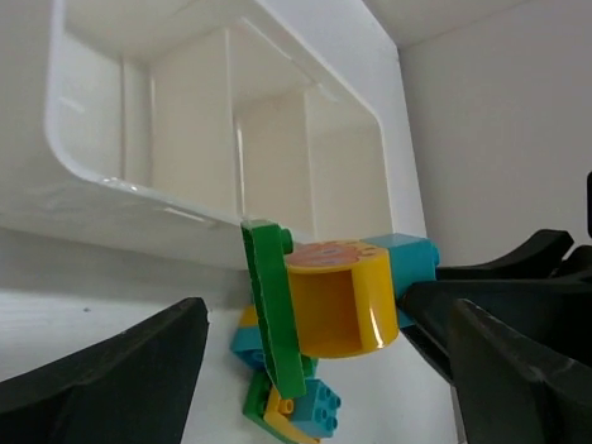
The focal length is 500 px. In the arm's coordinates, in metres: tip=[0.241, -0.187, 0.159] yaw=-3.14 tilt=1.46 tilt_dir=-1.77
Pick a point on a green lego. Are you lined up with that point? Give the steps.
Green lego: pixel (266, 240)
Spot straight below the gripper: (23, 368)
Gap right in the image ≈ -0.006 m, ignoring height (the point only appears right of the landing spot because of the viewpoint)
Gap up in the image ≈ 0.027 m
Image right, in the arm's axes = (cos(yaw), sin(yaw)) = (cos(-3.14), sin(-3.14)) = (-1.000, -0.002)
Image up, in the arm's axes = (-sin(yaw), cos(yaw)) = (0.002, -1.000)
Move = gap right * image right + gap up * image up = -0.006 * (-1.000, -0.002) + 0.027 * (0.002, -1.000) = (0.006, -0.027) m
New position = tip + move = (0.241, -0.187) + (0.006, -0.027) = (0.247, -0.214) m
Length of the move = sqrt(0.006^2 + (-0.027)^2) = 0.028 m
Lined up (within 0.02 m)? 0.028 >= 0.02, so no
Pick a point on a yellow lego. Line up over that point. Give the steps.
Yellow lego: pixel (342, 289)
Spot straight below the gripper: (23, 368)
Gap right in the image ≈ 0.011 m
Gap up in the image ≈ 0.011 m
Image right, in the arm's axes = (cos(yaw), sin(yaw)) = (cos(-3.14), sin(-3.14)) = (-1.000, -0.002)
Image up, in the arm's axes = (-sin(yaw), cos(yaw)) = (0.002, -1.000)
Move = gap right * image right + gap up * image up = 0.011 * (-1.000, -0.002) + 0.011 * (0.002, -1.000) = (-0.011, -0.011) m
New position = tip + move = (0.241, -0.187) + (-0.011, -0.011) = (0.230, -0.198) m
Length of the move = sqrt((-0.011)^2 + (-0.011)^2) = 0.016 m
Lined up to begin with (within 0.02 m)? 0.016 < 0.02, so yes
